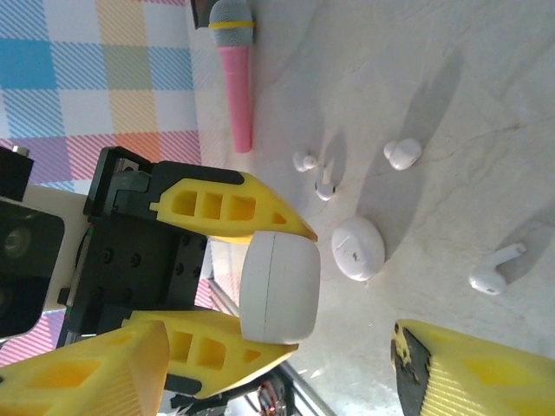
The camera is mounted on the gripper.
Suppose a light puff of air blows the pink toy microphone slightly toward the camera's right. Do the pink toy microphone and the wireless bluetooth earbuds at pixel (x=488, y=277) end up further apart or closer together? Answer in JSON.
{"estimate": "closer together"}
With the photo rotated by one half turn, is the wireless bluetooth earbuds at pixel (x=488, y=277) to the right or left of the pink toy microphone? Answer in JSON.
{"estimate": "left"}
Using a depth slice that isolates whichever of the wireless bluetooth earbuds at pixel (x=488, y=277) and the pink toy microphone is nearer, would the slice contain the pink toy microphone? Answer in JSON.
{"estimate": "no"}
